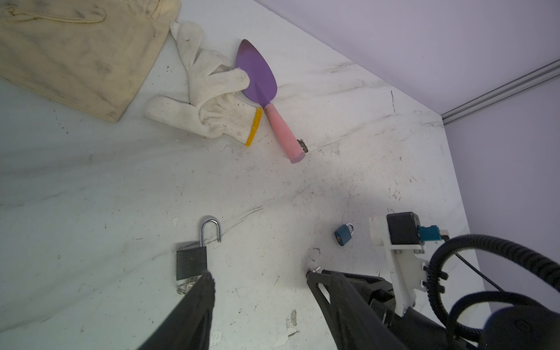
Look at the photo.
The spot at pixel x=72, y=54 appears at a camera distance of 8.9 in.
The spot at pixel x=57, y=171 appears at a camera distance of 7.8 in.
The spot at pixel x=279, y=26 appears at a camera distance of 16.2 in.
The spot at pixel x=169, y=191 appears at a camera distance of 9.4 in.
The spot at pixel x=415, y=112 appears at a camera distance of 23.7 in.
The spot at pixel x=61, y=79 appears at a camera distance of 8.5 in.
